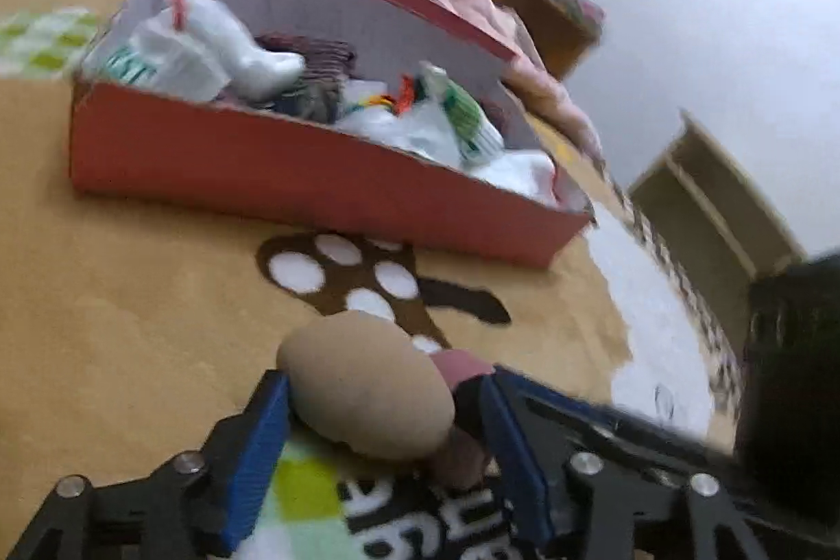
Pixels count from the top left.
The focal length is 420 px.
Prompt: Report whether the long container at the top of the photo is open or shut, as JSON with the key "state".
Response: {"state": "open"}

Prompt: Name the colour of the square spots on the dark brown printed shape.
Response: The spots are rounded, not square; they're white.

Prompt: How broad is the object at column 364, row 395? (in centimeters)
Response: 3.9

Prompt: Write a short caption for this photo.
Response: Robot gripper around a tan oval object

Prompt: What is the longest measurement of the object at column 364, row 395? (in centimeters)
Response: 5.6

